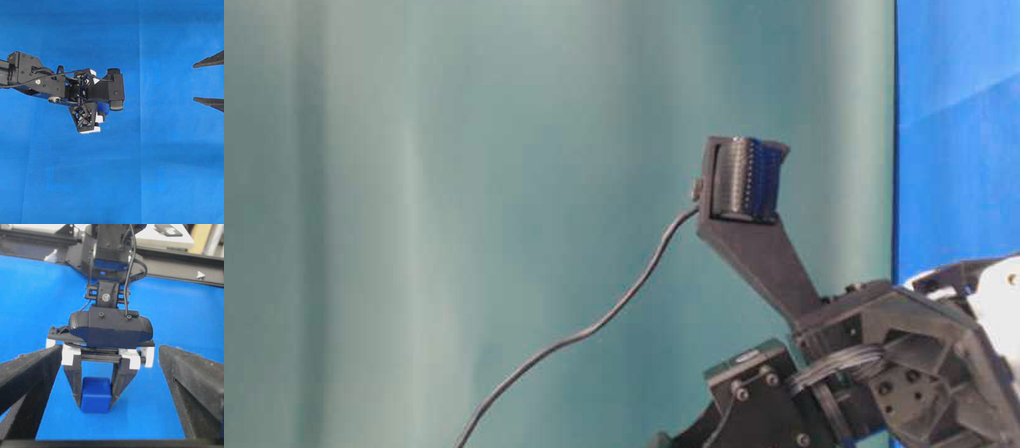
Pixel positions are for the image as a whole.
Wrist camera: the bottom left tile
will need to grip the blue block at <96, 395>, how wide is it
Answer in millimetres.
About 40 mm, judging by the image.
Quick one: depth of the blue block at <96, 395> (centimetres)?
The depth is 42.0 cm.
